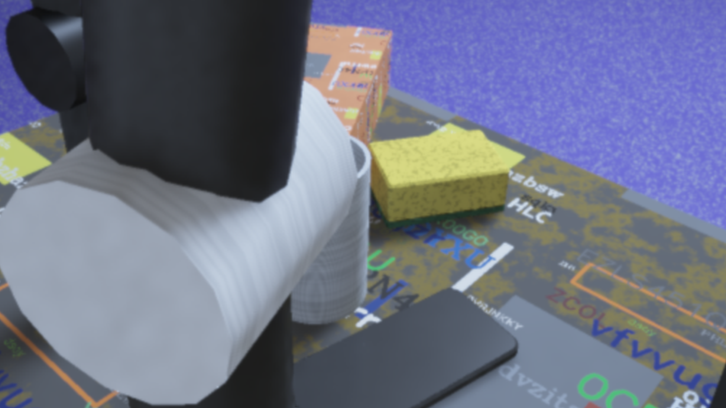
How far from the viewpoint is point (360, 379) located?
0.491m

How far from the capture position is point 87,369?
0.295m

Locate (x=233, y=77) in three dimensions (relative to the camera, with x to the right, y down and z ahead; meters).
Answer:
(-0.037, -0.036, 0.230)

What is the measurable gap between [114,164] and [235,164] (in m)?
0.037

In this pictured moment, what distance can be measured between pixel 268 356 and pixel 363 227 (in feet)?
0.678

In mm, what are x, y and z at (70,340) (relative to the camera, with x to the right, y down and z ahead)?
(-102, 47, 289)

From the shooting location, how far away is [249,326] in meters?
0.265

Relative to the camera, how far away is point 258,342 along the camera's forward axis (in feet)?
1.009

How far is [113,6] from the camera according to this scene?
218 millimetres

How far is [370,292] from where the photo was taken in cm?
56.4

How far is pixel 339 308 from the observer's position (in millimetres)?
537

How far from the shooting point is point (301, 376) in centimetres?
49.2

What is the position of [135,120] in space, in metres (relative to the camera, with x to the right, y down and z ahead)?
(-0.067, -0.025, 0.239)

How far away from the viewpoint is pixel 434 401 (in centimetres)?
48.4
